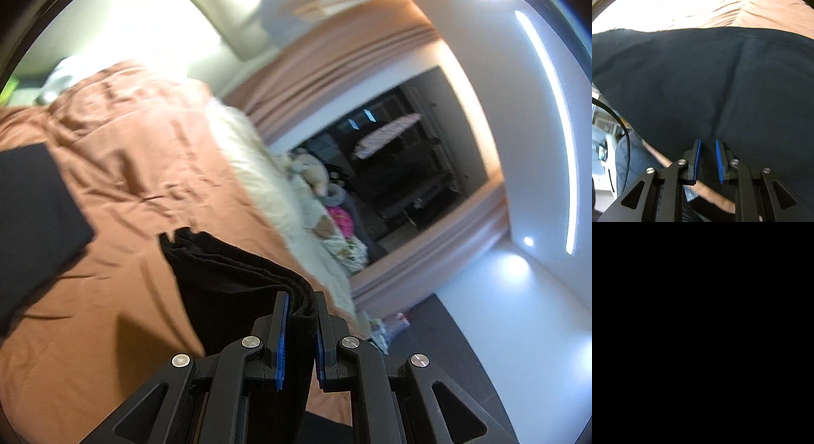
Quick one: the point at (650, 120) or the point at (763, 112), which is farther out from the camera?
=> The point at (650, 120) is farther.
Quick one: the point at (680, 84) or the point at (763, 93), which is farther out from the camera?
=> The point at (680, 84) is farther.
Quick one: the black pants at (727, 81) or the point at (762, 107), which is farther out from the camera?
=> The black pants at (727, 81) is farther.
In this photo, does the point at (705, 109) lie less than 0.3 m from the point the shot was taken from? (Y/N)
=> Y
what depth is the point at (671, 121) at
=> Approximately 0.140 m.
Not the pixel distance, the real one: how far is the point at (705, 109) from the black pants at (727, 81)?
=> approx 0.047 m
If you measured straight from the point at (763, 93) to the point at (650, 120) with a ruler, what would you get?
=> 0.162 m or so.
